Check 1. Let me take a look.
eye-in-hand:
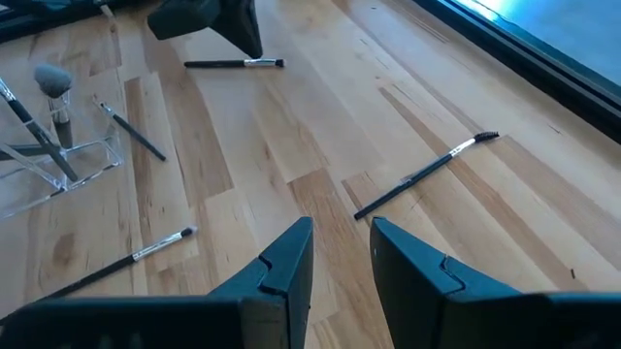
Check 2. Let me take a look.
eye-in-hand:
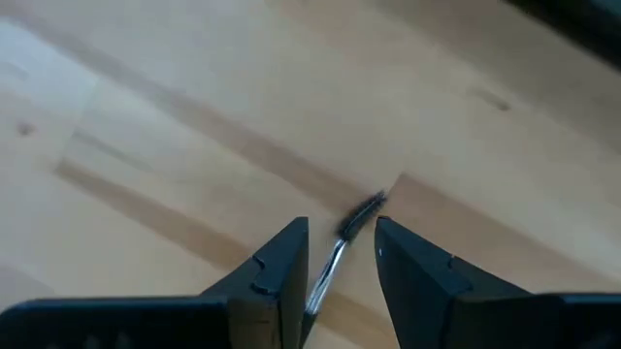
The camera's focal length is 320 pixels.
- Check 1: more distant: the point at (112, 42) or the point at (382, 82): the point at (112, 42)
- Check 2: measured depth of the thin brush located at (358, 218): 11.6 cm
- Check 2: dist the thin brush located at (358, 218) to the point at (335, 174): 1.9 cm
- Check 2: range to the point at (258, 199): 11.7 cm
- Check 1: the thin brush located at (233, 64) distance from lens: 39.6 cm
